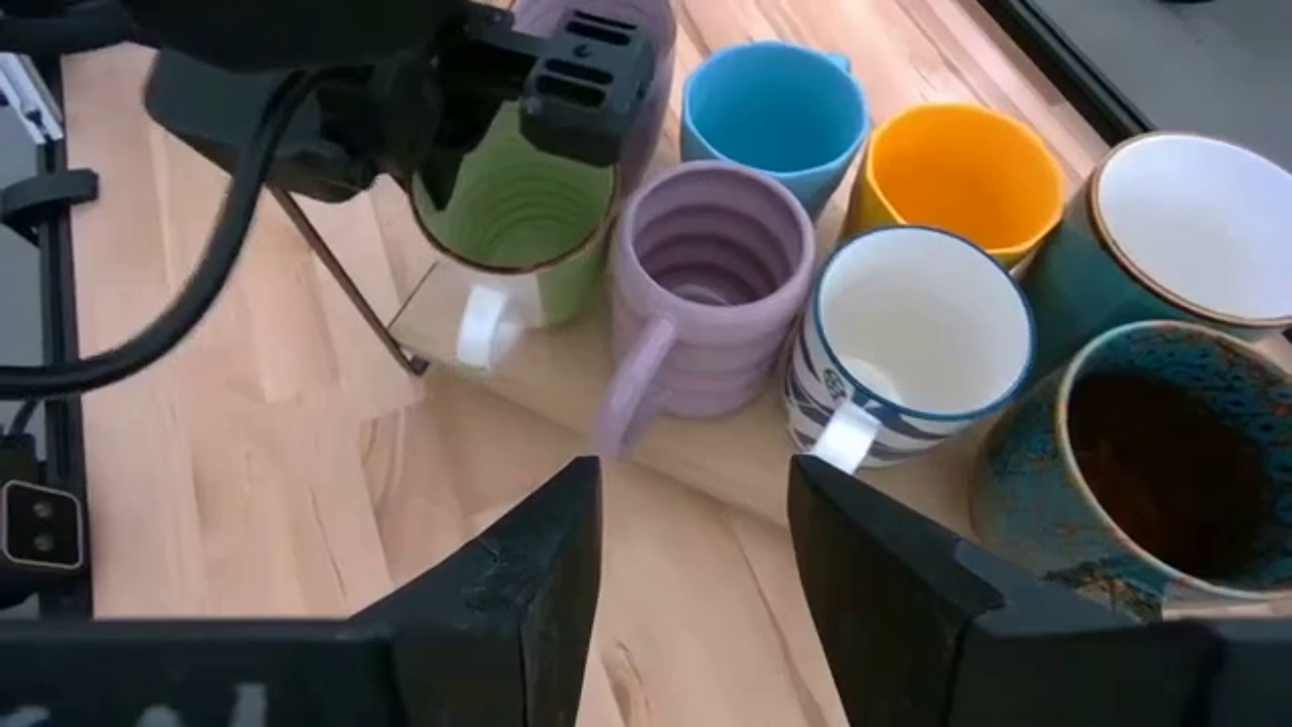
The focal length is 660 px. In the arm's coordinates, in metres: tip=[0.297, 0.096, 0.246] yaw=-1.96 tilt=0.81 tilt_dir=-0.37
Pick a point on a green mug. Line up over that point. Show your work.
Green mug: pixel (515, 211)
Spot straight below the gripper: (669, 617)
Offset right in the picture ≈ -0.075 m
Offset up in the picture ≈ 0.176 m
Picture right, in the arm's axes = (cos(yaw), sin(yaw)) = (cos(-1.96), sin(-1.96)) = (-0.379, -0.925)
Picture up, in the arm's axes = (-sin(yaw), cos(yaw)) = (0.925, -0.379)
Move = offset right * picture right + offset up * picture up = -0.075 * (-0.379, -0.925) + 0.176 * (0.925, -0.379) = (0.191, 0.003) m
Goal = tip + move = (0.297, 0.096) + (0.191, 0.003) = (0.488, 0.099) m
Distance to move = sqrt(0.191^2 + 0.003^2) = 0.191 m
Already lined up (within 0.02 m)? 0.191 >= 0.02, so no
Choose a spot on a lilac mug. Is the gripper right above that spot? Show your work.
Lilac mug: pixel (707, 265)
Spot straight below the gripper: (669, 617)
Offset right in the picture ≈ 0.017 m
Offset up in the picture ≈ 0.150 m
Picture right, in the arm's axes = (cos(yaw), sin(yaw)) = (cos(-1.96), sin(-1.96)) = (-0.379, -0.925)
Picture up, in the arm's axes = (-sin(yaw), cos(yaw)) = (0.925, -0.379)
Move = offset right * picture right + offset up * picture up = 0.017 * (-0.379, -0.925) + 0.150 * (0.925, -0.379) = (0.132, -0.073) m
Goal = tip + move = (0.297, 0.096) + (0.132, -0.073) = (0.429, 0.023) m
Distance to move = sqrt(0.132^2 + (-0.073)^2) = 0.151 m
Lined up (within 0.02 m)? 0.151 >= 0.02, so no
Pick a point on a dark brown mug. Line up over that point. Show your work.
Dark brown mug: pixel (1171, 445)
Spot straight below the gripper: (669, 617)
Offset right in the picture ≈ 0.202 m
Offset up in the picture ≈ 0.056 m
Picture right, in the arm's axes = (cos(yaw), sin(yaw)) = (cos(-1.96), sin(-1.96)) = (-0.379, -0.925)
Picture up, in the arm's axes = (-sin(yaw), cos(yaw)) = (0.925, -0.379)
Move = offset right * picture right + offset up * picture up = 0.202 * (-0.379, -0.925) + 0.056 * (0.925, -0.379) = (-0.025, -0.208) m
Goal = tip + move = (0.297, 0.096) + (-0.025, -0.208) = (0.272, -0.112) m
Distance to move = sqrt((-0.025)^2 + (-0.208)^2) = 0.209 m
Already lined up (within 0.02 m)? 0.209 >= 0.02, so no
